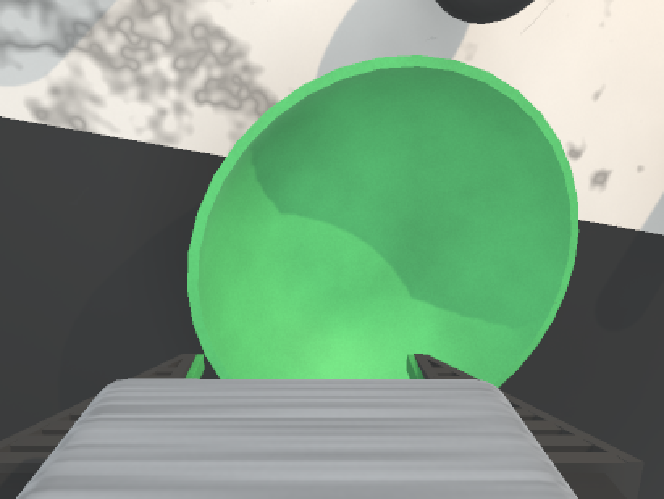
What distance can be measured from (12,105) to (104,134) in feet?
0.090

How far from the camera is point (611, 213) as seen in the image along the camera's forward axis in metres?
0.212

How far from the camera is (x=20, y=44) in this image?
132mm

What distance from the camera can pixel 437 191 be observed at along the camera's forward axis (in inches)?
7.11

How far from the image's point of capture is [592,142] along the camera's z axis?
196 millimetres

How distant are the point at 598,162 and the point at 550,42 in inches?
2.27

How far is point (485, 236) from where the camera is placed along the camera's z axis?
0.183m

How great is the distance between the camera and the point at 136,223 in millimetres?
159

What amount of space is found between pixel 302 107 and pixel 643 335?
8.67 inches

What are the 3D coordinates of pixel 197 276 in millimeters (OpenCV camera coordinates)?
(-39, 8, 131)

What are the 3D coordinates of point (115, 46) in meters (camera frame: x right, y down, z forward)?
(-0.068, -0.064, 0.139)

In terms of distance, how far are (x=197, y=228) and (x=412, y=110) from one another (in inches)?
3.23

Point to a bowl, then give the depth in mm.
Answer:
(385, 228), 181 mm

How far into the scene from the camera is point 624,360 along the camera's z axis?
248mm

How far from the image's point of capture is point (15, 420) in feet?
0.568
